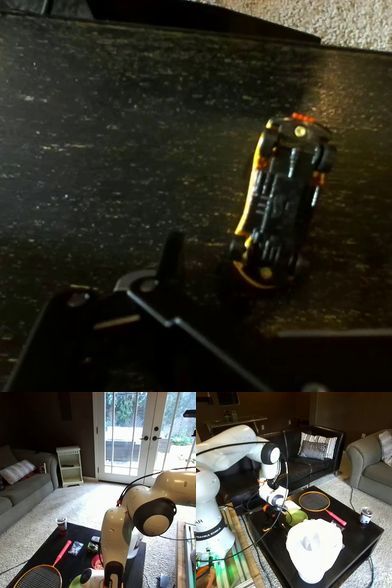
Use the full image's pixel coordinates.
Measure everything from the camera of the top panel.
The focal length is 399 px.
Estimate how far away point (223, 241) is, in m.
0.18
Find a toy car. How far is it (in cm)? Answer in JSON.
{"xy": [282, 201], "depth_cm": 16.1}
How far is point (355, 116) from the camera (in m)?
0.18
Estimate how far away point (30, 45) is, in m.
0.18
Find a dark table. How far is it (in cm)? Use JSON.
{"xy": [59, 163], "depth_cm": 17.7}
